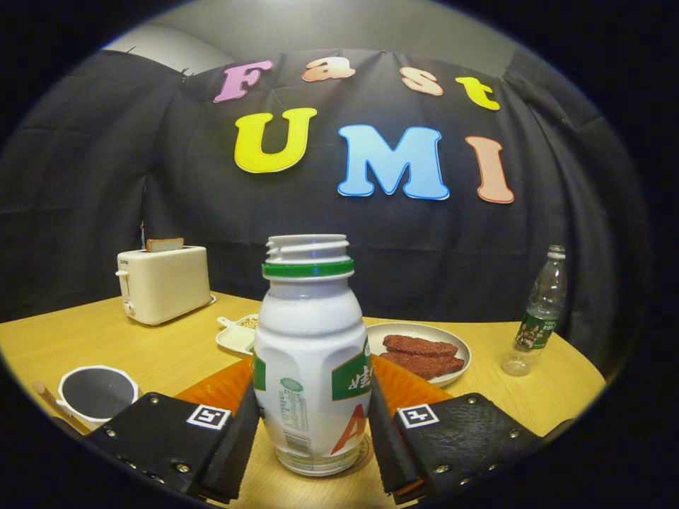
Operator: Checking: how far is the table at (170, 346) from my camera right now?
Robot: 0.264 m
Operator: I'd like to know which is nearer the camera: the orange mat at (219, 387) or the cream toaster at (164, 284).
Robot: The orange mat
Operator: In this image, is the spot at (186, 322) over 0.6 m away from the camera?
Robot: No
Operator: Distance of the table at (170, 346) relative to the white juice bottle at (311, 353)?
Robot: 0.335 m
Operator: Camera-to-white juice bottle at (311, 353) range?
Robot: 0.080 m
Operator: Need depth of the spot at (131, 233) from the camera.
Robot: 0.624 m
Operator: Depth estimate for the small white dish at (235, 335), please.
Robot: 0.330 m
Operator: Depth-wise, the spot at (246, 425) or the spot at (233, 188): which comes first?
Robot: The spot at (246, 425)
